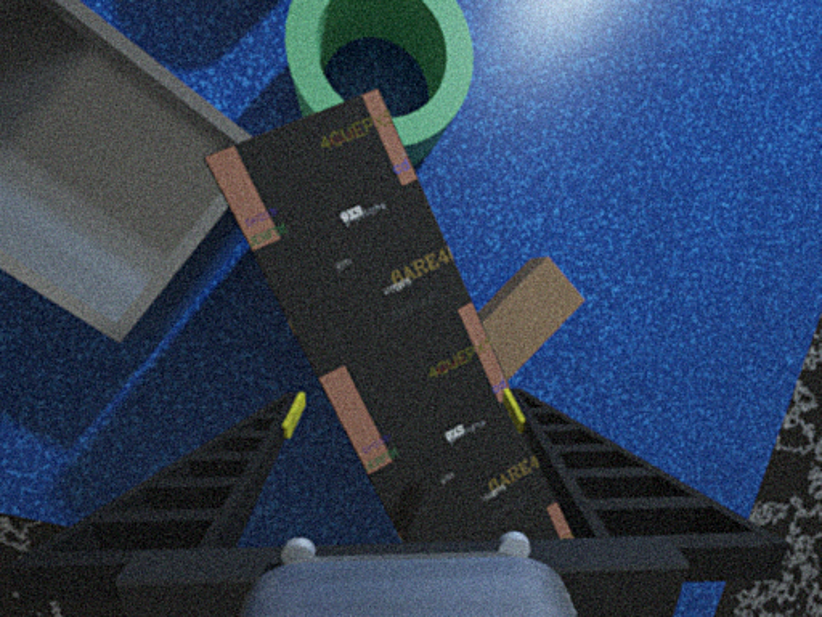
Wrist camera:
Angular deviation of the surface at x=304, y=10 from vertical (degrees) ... 90°
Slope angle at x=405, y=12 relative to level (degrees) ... 90°
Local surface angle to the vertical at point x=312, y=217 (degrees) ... 90°
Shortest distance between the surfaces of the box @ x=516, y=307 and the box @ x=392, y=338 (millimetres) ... 7 millimeters
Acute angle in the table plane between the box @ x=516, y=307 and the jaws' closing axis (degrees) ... 43°
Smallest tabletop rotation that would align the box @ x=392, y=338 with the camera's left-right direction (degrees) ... 65°
